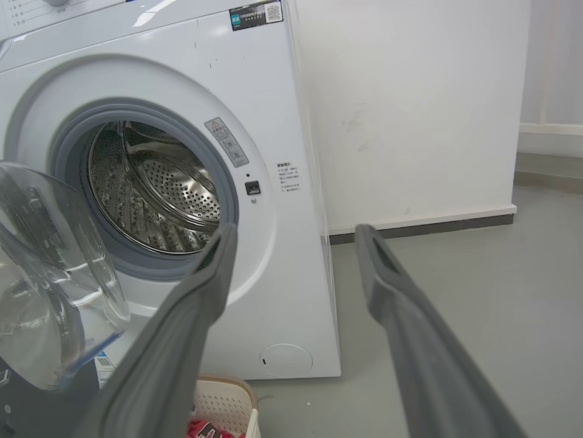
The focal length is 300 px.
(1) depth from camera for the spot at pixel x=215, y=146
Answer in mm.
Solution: About 467 millimeters
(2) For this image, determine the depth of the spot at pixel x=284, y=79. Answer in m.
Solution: About 0.398 meters
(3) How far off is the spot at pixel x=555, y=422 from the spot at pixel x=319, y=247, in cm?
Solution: About 54.9 centimeters
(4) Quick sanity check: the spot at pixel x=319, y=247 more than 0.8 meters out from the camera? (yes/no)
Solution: No
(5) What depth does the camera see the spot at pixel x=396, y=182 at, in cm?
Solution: About 106.4 centimeters
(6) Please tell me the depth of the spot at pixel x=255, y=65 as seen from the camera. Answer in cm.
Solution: About 39.4 centimeters
